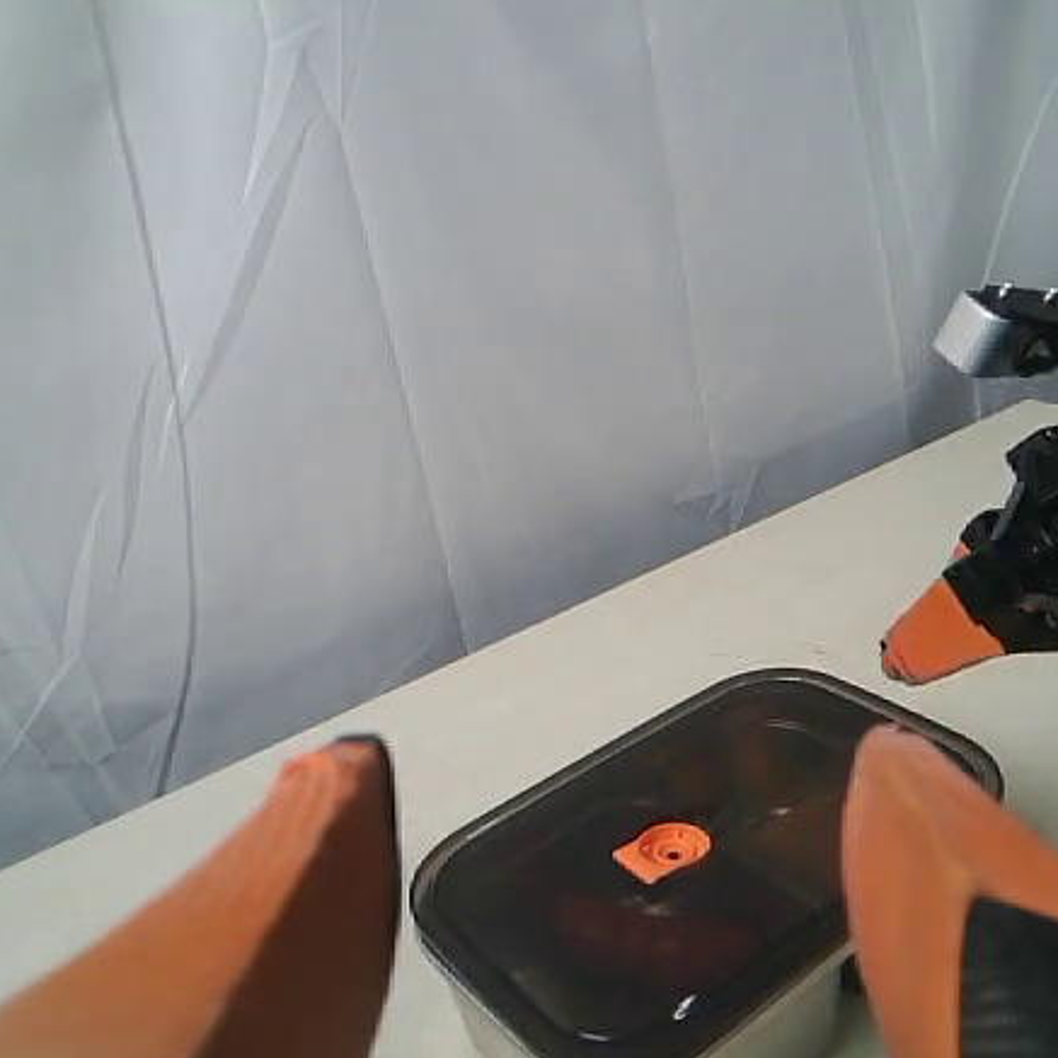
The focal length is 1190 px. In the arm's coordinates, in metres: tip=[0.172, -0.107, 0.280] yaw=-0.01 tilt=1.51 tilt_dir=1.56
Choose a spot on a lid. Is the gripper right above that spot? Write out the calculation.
Lid: pixel (652, 892)
Where the gripper would land: below the picture
Error right in the picture ≈ -0.009 m
Error up in the picture ≈ 0.267 m
Picture right, in the arm's axes = (cos(yaw), sin(yaw)) = (cos(-0.01), sin(-0.01)) = (1.000, -0.010)
Picture up, in the arm's axes = (-sin(yaw), cos(yaw)) = (0.010, 1.000)
Move = error right × picture right + error up × picture up = -0.009 × (1.000, -0.010) + 0.267 × (0.010, 1.000) = (-0.006, 0.267) m
Goal = tip + move = (0.172, -0.107) + (-0.006, 0.267) = (0.166, 0.160) m
Distance to move = √((-0.006)² + 0.267²) = 0.267 m
Lined up (within 0.02 m)? 0.267 ≥ 0.02, so no
